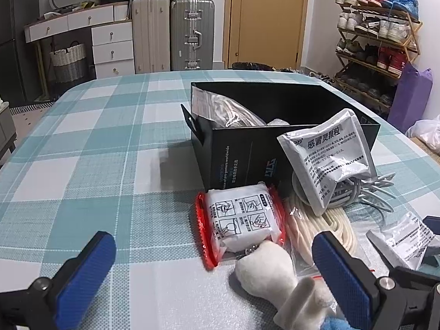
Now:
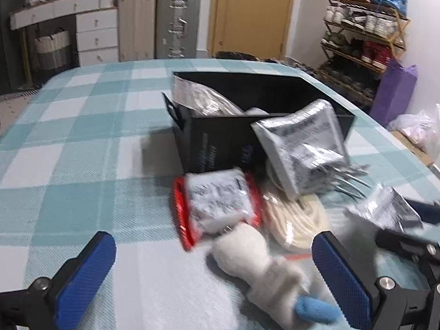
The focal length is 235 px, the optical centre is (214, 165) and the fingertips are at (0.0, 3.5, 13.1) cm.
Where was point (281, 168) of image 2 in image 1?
[306, 182]
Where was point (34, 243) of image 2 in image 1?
[46, 259]
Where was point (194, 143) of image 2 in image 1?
[215, 157]
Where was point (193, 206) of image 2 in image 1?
[215, 224]
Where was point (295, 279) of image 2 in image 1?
[322, 299]
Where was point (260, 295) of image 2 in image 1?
[284, 316]
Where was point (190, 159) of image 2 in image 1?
[211, 173]
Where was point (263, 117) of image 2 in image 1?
[287, 129]
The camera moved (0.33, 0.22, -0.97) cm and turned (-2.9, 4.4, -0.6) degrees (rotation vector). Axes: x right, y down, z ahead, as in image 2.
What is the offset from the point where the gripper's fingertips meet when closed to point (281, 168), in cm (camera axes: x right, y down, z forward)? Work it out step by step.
In image 1: (306, 182)
Lens distortion: small
Corrected for the turn = (306, 182) rotated by (2.9, -4.4, 0.6) degrees = (285, 171)
Disparity in x = 285 − 281 = 4 px, too small to triangulate
Depth by eye ≈ 18.1 cm
Right of the camera = (x − centre x) × depth ÷ focal length = (281 − 214) × 18.1 ÷ 235 = 5.2 cm
Down from the camera = (y − centre y) × depth ÷ focal length = (168 − 165) × 18.1 ÷ 235 = 0.2 cm
Offset = (right, down, depth) − fingertips = (5.2, 0.2, 18.1) − (0.0, 3.5, 13.1) = (5.2, -3.3, 5.0) cm
Between the fingers? no
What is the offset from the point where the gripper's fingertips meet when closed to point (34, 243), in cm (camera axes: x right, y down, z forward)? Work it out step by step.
In image 1: (46, 259)
Lens distortion: too large to triangulate
Depth by eye ≈ 14.3 cm
Right of the camera ≈ -14.9 cm
Down from the camera ≈ 6.4 cm
Offset = (right, down, depth) − fingertips = (-14.9, 6.4, 14.3) − (0.0, 3.5, 13.1) = (-14.9, 2.9, 1.2) cm
Between the fingers? no
